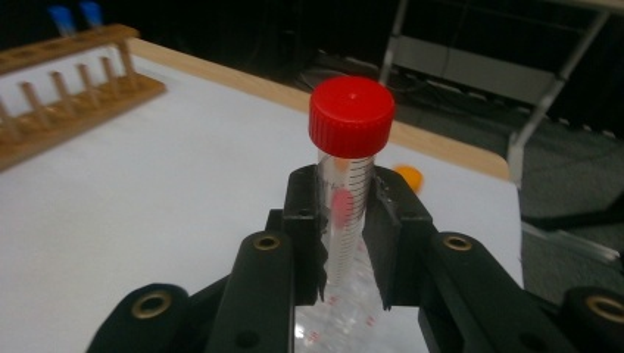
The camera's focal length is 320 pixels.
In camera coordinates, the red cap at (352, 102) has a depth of 68 mm.
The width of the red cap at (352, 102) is 18 mm.
